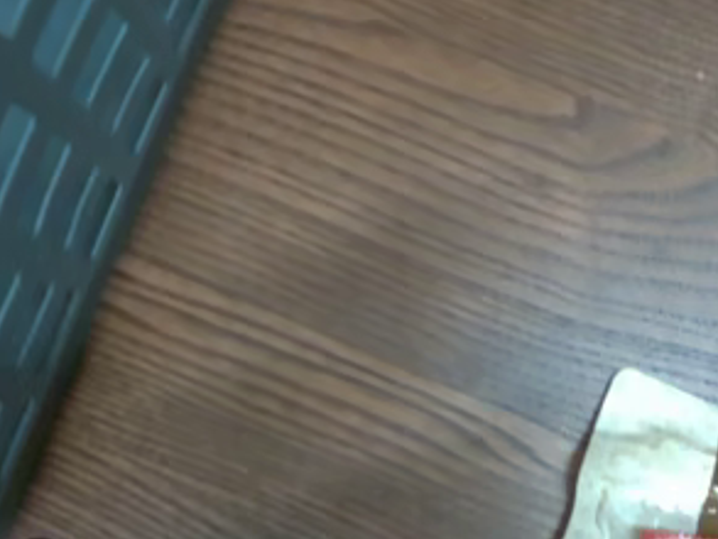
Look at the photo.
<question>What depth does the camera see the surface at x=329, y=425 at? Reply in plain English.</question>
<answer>From the lens, the surface at x=329, y=425 is about 296 millimetres away.</answer>
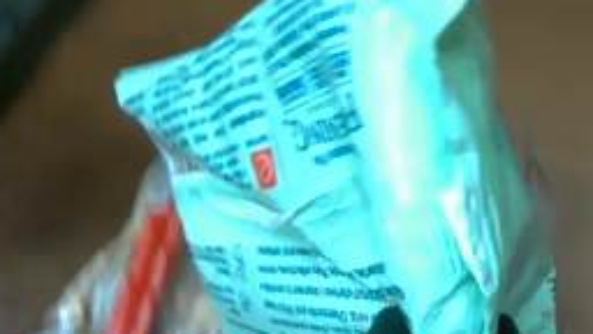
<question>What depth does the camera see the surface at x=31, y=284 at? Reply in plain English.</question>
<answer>From the lens, the surface at x=31, y=284 is about 555 millimetres away.</answer>
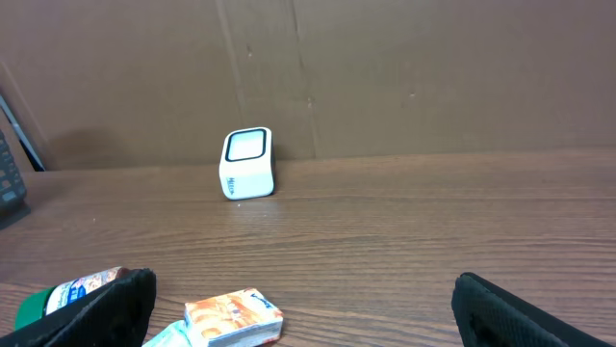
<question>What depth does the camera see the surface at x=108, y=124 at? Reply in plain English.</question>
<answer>From the lens, the surface at x=108, y=124 is about 760 millimetres away.</answer>
